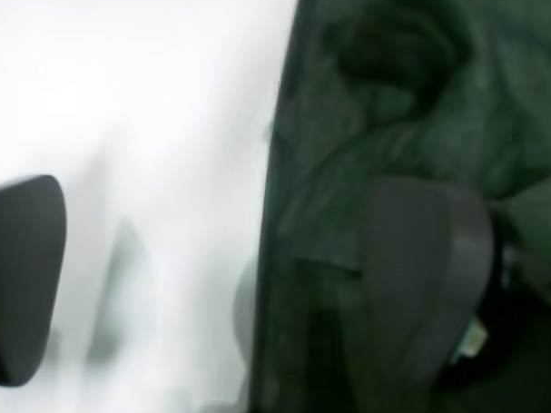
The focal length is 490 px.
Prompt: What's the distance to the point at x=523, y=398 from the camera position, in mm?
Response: 69mm or so.

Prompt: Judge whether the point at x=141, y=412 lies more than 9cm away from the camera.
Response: yes

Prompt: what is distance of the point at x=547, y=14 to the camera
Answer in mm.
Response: Around 154mm.

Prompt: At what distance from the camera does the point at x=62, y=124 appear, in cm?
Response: The depth is 13.8cm.

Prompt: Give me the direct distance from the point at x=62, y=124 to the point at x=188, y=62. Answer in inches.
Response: Estimated: 1.6in.

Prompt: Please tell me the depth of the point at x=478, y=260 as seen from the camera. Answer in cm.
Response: 7.0cm, roughly.

